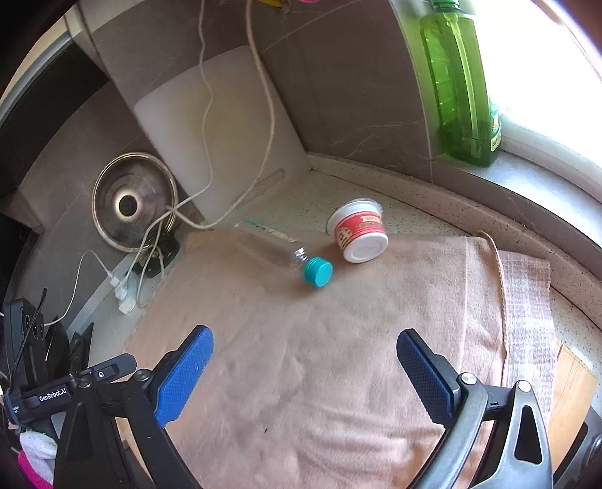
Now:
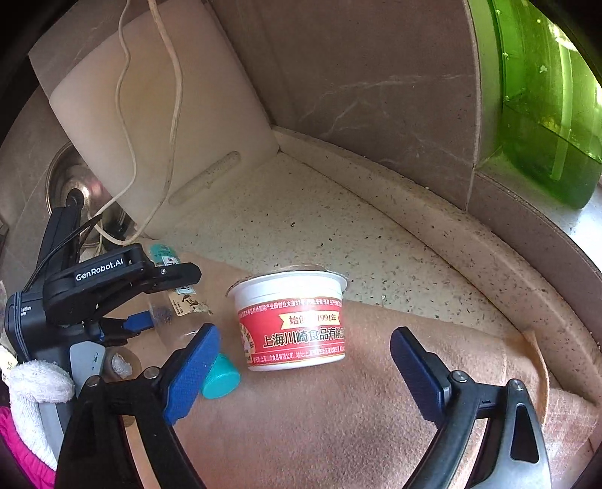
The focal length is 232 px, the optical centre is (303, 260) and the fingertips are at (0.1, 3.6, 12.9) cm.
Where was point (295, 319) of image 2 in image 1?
[367, 218]
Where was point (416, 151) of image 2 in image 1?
[404, 158]
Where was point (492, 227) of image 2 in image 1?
[445, 186]
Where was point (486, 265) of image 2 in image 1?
[446, 204]
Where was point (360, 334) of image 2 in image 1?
[391, 244]
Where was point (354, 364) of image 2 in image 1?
[392, 254]
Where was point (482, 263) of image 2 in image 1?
[444, 205]
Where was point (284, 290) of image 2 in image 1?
[360, 208]
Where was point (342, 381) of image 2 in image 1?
[388, 262]
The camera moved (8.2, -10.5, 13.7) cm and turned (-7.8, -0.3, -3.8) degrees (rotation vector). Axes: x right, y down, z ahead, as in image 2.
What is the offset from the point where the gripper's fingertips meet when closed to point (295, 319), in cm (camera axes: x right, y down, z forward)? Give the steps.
Match in image 1: (367, 218)
Lens distortion: small
Corrected for the turn = (367, 218) rotated by (7.8, 0.3, 3.8) degrees = (374, 189)
Parallax in y = 189 - 319 = -130 px
Pixels from centre = 189 - 260 = -71 px
Depth = (focal length × move down - pixels from centre × move ahead) / parallax = (232 × (-10.5) - (-71) × 13.7) / (-130) = (-2436 - (-972.7)) / (-130) = -1463.3 / (-130) = 11.3 cm
Right of the camera = (x - centre x) × depth / focal length = (295 - 303) × 11.3 / 232 = -0.4 cm
Down from the camera = (y - centre y) × depth / focal length = (319 - 260) × 11.3 / 232 = 2.9 cm
From the fingertips = (right, down, depth) - fingertips = (-0.4, 2.9, 11.3) - (0.1, 3.6, 12.9) = (-0.5, -0.7, -1.6) cm
Between the fingers? maybe
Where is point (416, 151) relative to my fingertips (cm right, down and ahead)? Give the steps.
Match in image 1: (404, 158)
Lens distortion: too large to triangulate
Estimated depth ≈ 14.4 cm
Right of the camera ≈ 8.4 cm
Down from the camera ≈ -8.1 cm
From the fingertips = (right, down, depth) - fingertips = (8.4, -8.1, 14.4) - (0.1, 3.6, 12.9) = (8.3, -11.7, 1.5) cm
Between the fingers? no
